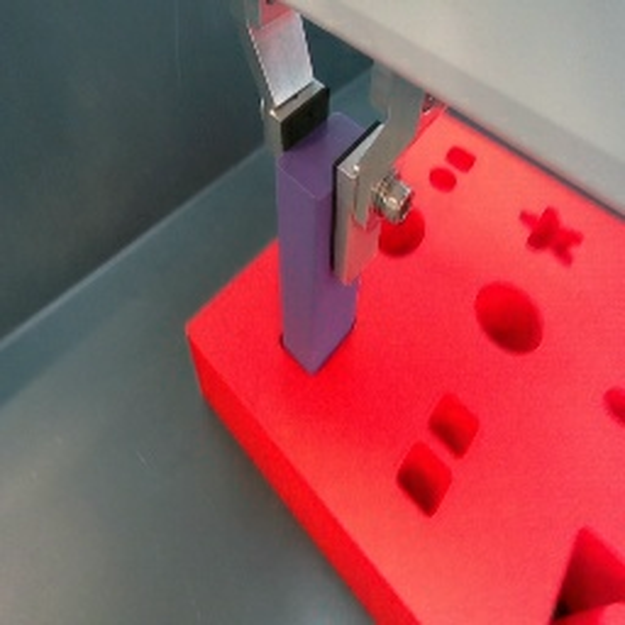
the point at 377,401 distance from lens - 0.173 meters
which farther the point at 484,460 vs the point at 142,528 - The point at 142,528
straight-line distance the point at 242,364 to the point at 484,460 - 0.111 meters
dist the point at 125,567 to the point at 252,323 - 0.106 meters
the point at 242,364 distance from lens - 0.179 meters
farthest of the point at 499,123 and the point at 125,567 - The point at 125,567
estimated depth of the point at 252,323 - 0.191 meters
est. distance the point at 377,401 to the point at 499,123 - 0.119 meters
